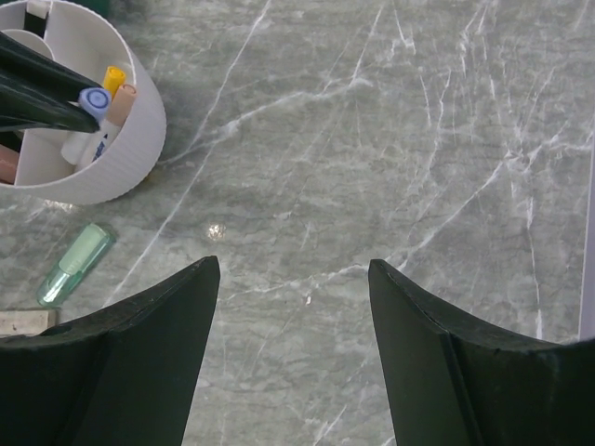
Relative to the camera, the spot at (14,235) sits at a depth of 34.4 cm.
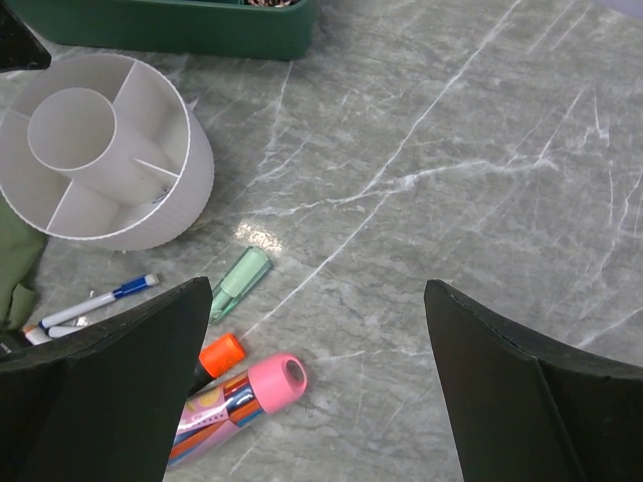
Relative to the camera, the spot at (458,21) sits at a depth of 42.0 cm.
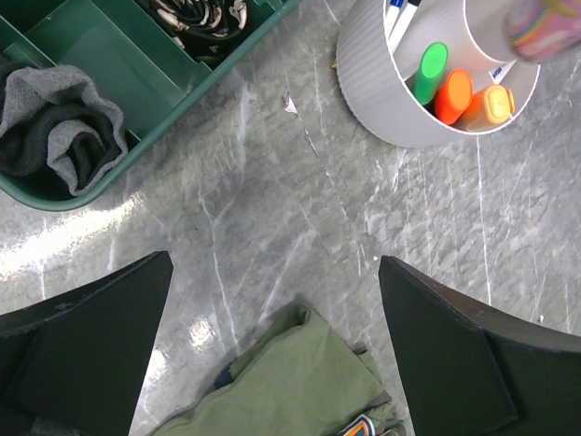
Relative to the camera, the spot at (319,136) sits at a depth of 32.8 cm.
